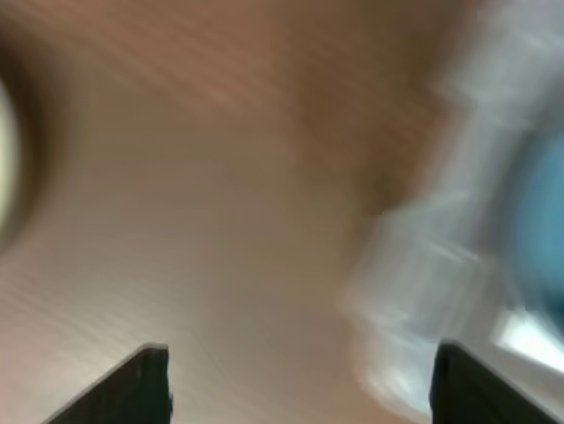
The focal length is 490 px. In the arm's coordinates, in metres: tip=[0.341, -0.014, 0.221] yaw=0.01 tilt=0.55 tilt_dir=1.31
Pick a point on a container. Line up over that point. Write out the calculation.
Container: pixel (406, 287)
Where the gripper would land: (229, 273)
Gap right in the picture: about 0.124 m
Gap up in the picture: about -0.011 m
Picture right, in the arm's axes = (cos(yaw), sin(yaw)) = (cos(0.01), sin(0.01)) = (1.000, 0.010)
Picture up, in the arm's axes = (-sin(yaw), cos(yaw)) = (-0.010, 1.000)
Move = gap right * picture right + gap up * picture up = 0.124 * (1.000, 0.010) + (-0.011) * (-0.010, 1.000) = (0.124, -0.010) m
Goal = tip + move = (0.341, -0.014) + (0.124, -0.010) = (0.465, -0.024) m
Distance to move = sqrt(0.124^2 + (-0.010)^2) = 0.124 m
Lined up before the move (within 0.02 m)? 0.124 >= 0.02, so no
